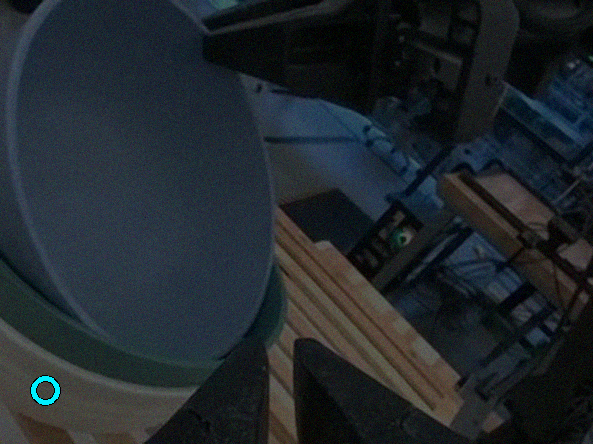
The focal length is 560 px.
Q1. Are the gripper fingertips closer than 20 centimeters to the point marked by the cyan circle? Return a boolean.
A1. true

